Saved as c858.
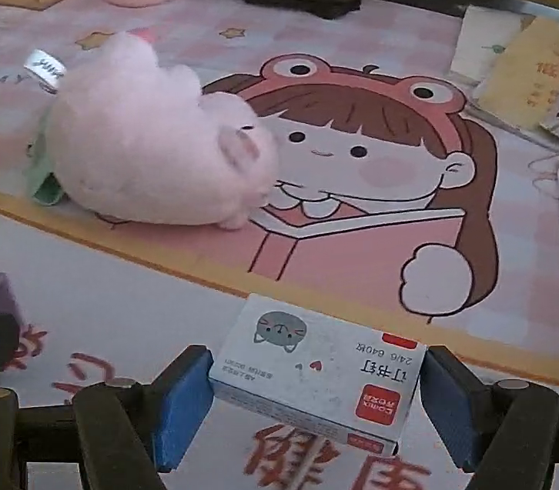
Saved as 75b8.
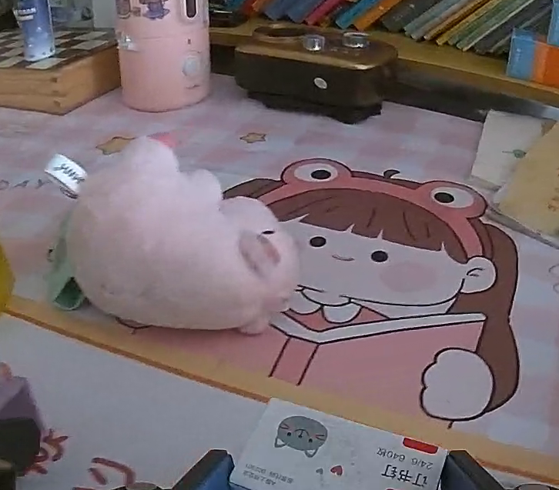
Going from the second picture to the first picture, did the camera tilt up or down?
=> down
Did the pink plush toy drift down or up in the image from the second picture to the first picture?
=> up
